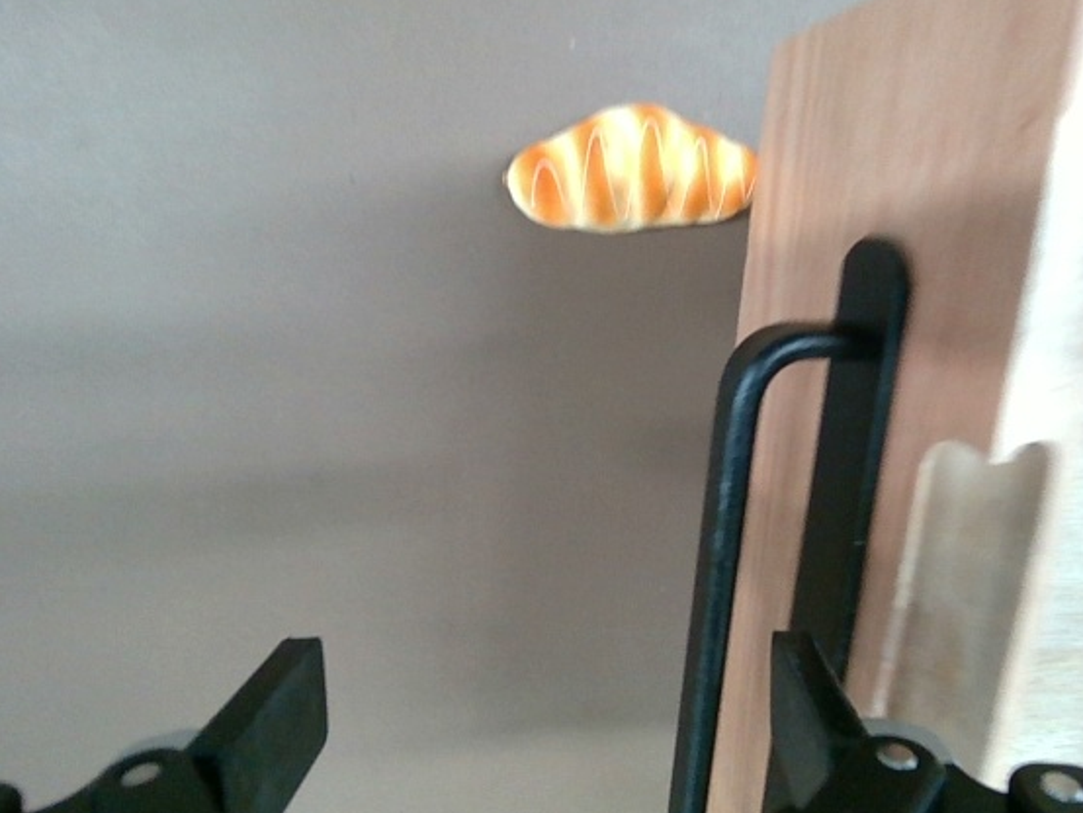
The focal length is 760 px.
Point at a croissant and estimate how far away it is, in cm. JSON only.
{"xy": [632, 169], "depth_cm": 37.7}
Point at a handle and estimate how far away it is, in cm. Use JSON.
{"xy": [718, 554], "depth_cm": 17.9}
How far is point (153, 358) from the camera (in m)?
0.401
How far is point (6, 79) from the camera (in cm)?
36.2
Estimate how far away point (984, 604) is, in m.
0.147
